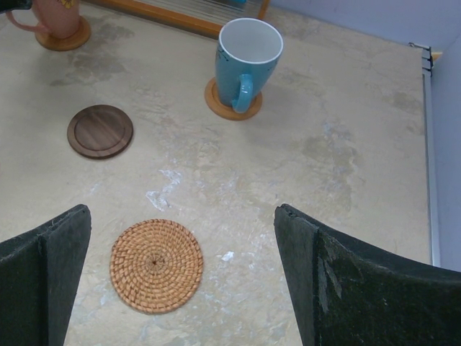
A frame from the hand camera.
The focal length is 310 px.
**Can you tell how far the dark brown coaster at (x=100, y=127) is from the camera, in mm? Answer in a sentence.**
The dark brown coaster at (x=100, y=127) sits 436 mm from the camera.

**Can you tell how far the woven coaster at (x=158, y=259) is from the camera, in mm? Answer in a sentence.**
The woven coaster at (x=158, y=259) sits 362 mm from the camera.

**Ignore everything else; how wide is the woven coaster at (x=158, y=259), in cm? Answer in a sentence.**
Measured across, the woven coaster at (x=158, y=259) comes to 10.5 cm.

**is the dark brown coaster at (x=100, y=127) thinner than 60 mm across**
no

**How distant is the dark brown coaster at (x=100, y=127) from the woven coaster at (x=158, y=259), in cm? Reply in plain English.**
Straight-line distance, the woven coaster at (x=158, y=259) to the dark brown coaster at (x=100, y=127): 19.9 cm.

